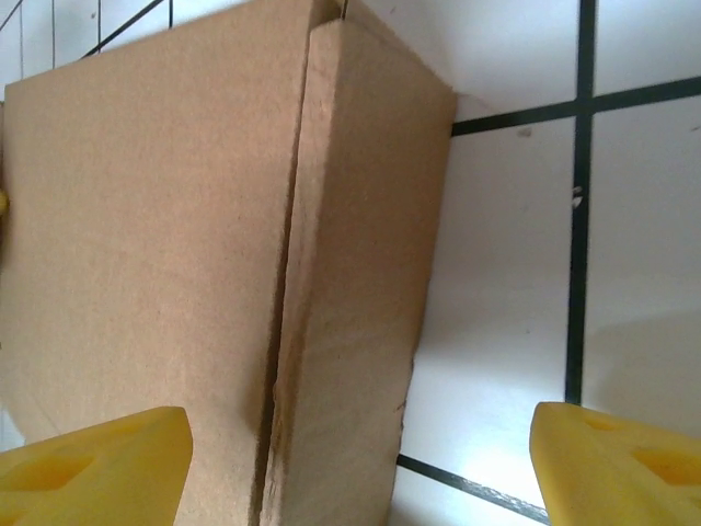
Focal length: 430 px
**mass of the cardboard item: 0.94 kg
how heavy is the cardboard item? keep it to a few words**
0.94 kg

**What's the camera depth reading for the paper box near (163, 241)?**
12.6 centimetres

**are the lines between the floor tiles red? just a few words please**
no, they're black

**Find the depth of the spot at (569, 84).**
10.2 centimetres

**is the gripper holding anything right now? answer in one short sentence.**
no, the gripper is open with nothing between its fingers gripped.

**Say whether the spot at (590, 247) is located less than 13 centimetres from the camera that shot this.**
Yes

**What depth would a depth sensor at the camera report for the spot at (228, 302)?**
10.5 centimetres

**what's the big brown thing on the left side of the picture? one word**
box

